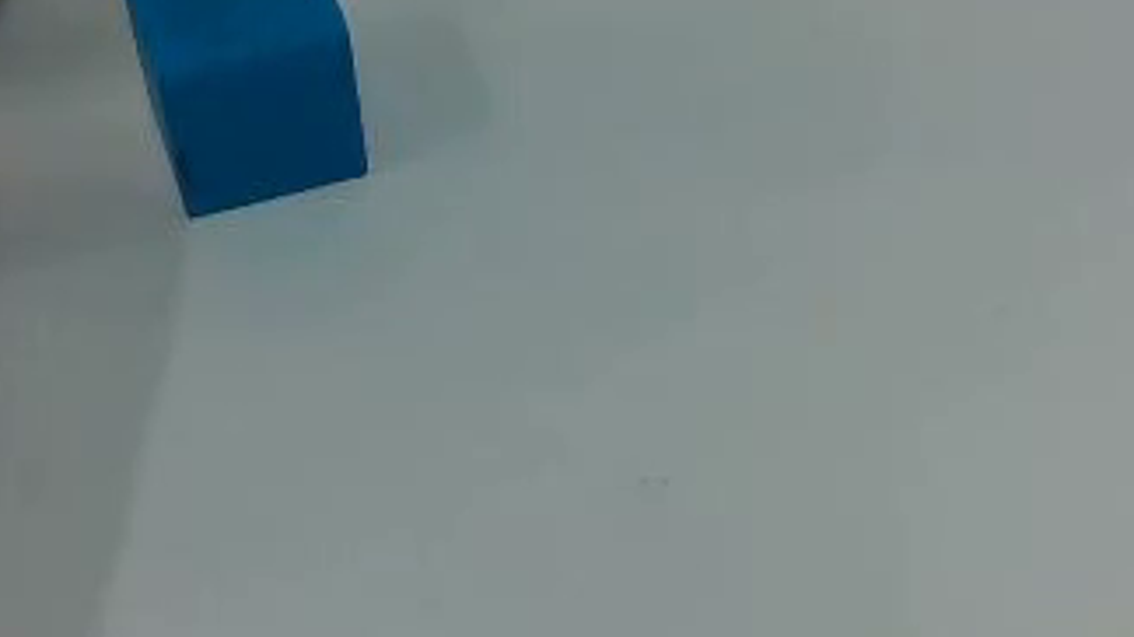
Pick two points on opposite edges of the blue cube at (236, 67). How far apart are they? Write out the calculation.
Real size: about 5.1 cm
Edges: (147, 90), (351, 39)
Size in the image = sqrt((351 - 147)^2 + (90 - 39)^2) = 210 px
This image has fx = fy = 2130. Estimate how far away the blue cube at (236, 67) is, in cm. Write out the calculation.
Depth = focal length * real size / size in the image = 2130 * 5.1 / 210 = 51.7 cm
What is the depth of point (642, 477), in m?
0.488
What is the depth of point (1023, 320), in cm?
51.4
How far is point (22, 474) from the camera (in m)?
0.495
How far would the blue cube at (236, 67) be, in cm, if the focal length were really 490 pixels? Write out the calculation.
Depth = focal length * real size / size in the image = 490 * 5.1 / 210 = 11.9 cm
